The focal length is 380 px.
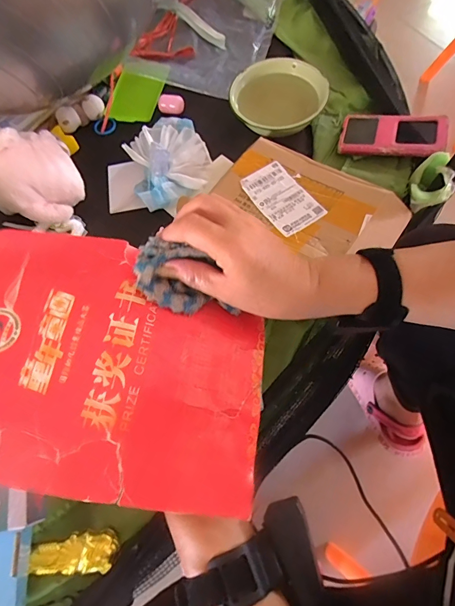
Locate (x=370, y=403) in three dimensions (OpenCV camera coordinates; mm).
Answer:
(276, 193, 751)

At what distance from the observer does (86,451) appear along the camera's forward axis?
11.10 inches

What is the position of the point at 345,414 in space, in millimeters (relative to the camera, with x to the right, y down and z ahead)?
(258, 240, 845)

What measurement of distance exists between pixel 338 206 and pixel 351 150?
0.142 meters

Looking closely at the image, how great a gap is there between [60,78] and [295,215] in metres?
0.399

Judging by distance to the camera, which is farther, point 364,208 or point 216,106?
point 216,106

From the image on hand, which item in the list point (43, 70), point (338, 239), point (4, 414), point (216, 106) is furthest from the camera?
point (216, 106)

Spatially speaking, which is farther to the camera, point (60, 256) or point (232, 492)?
point (60, 256)

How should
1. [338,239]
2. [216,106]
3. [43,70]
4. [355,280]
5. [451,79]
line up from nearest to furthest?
[355,280] → [338,239] → [43,70] → [216,106] → [451,79]

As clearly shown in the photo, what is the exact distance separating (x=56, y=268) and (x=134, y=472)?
0.179 m

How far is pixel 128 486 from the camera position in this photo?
0.280 metres

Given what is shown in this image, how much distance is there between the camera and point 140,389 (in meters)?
0.304

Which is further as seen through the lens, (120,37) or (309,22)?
(309,22)

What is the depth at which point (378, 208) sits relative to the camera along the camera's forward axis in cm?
54.1

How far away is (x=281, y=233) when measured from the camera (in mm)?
544

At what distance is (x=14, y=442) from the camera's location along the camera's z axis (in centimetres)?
28.1

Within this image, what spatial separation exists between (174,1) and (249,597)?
1037mm

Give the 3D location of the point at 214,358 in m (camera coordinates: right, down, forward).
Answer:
(-0.011, 0.048, 0.338)

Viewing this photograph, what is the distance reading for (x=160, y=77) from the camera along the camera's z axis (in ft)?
2.416

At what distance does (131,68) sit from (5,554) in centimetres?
80.8

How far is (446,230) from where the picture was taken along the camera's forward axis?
42.8 cm

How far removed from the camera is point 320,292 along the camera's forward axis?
0.323 meters

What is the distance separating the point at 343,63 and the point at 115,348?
717mm
